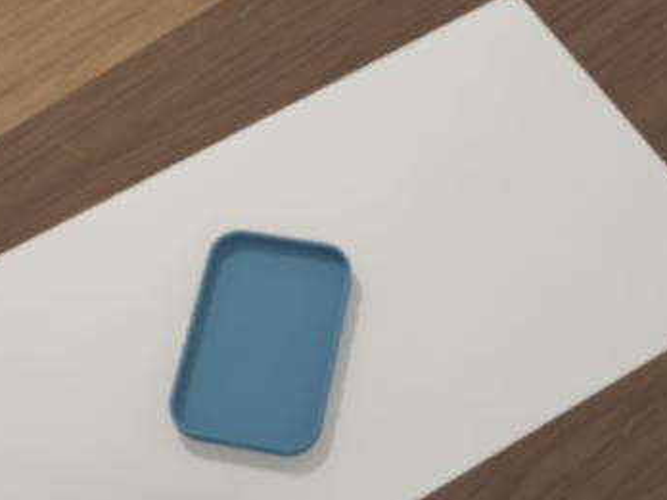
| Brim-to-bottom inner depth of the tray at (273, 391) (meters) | 0.010 |
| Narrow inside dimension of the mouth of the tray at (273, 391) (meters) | 0.082 |
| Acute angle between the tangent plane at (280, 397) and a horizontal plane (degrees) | 0 |
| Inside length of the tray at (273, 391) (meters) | 0.125 |
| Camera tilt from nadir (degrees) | 27 |
